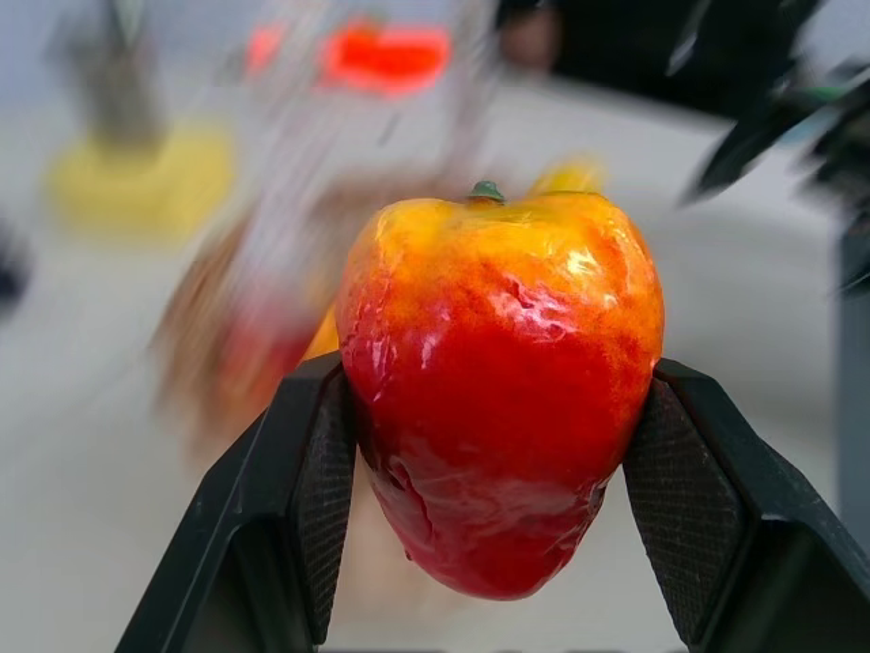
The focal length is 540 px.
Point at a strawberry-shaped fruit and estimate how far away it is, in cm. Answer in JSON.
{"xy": [502, 387], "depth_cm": 7.2}
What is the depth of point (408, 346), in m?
0.074
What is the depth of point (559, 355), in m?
0.071
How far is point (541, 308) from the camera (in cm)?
7.1
